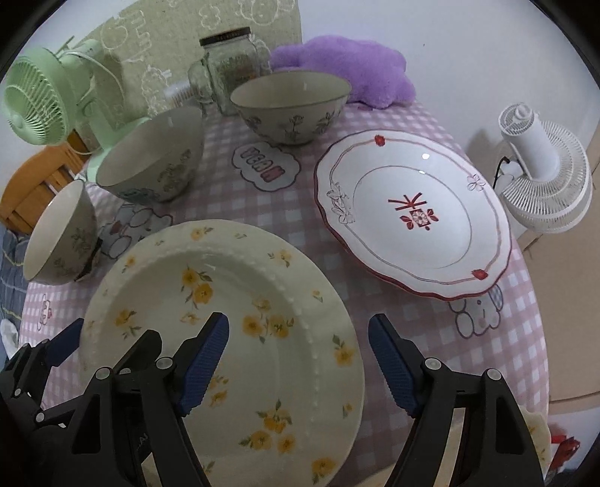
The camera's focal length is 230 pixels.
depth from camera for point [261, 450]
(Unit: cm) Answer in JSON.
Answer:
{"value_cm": 9.5}
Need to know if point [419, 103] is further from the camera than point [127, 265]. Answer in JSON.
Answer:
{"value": true}
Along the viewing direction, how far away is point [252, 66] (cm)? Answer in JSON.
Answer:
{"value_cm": 23.5}
